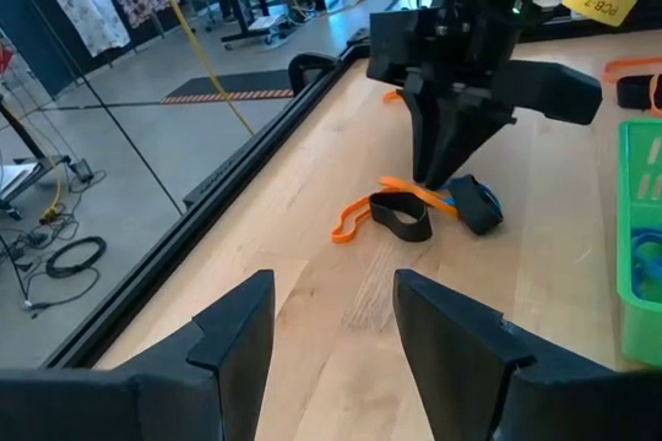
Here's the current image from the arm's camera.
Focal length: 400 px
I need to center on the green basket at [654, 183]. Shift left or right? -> right
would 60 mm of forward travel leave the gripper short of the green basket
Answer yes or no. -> yes
